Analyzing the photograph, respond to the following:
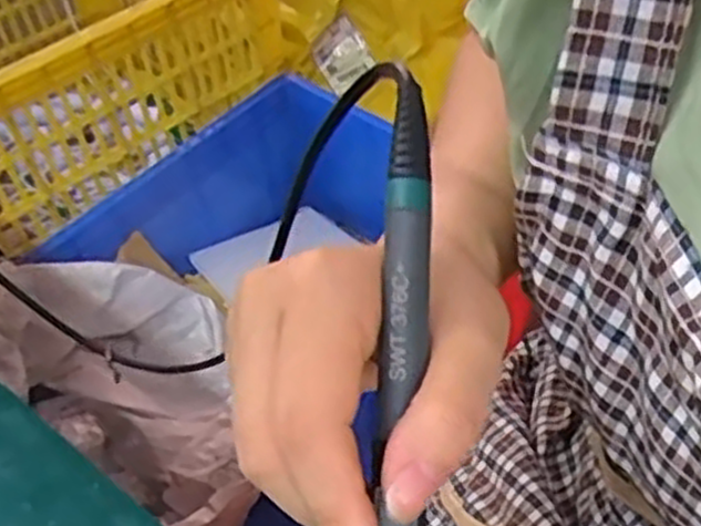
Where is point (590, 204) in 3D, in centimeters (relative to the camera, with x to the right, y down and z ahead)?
(6.6, -1.6, 22.9)

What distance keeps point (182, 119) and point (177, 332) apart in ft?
1.036

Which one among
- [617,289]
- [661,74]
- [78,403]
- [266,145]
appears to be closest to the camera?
[661,74]

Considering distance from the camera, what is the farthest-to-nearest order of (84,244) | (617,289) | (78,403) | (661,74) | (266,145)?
(266,145) > (84,244) > (78,403) > (617,289) > (661,74)

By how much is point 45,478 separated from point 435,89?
1.100 meters

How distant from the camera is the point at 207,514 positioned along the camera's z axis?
75.8 cm

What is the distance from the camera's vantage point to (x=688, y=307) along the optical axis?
7.70 inches

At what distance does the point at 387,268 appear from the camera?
22.3cm

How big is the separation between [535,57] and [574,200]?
41 millimetres

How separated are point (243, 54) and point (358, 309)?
3.411ft

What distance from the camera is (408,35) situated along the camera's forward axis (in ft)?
4.173

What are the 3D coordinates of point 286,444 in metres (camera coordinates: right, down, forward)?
(-0.015, 0.043, 0.203)

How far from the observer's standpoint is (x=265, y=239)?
4.242ft

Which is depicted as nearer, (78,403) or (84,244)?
(78,403)

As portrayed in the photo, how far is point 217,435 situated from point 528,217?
0.616 meters

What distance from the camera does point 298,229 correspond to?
51.34 inches

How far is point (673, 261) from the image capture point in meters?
0.201

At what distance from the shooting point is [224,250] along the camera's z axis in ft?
4.134

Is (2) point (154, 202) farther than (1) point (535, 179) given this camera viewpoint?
Yes

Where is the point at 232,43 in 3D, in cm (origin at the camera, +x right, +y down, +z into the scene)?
(-14.4, -27.8, 119.4)

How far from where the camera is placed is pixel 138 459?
83.6 centimetres

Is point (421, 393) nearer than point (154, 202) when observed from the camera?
Yes

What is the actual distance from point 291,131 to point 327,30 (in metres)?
0.147
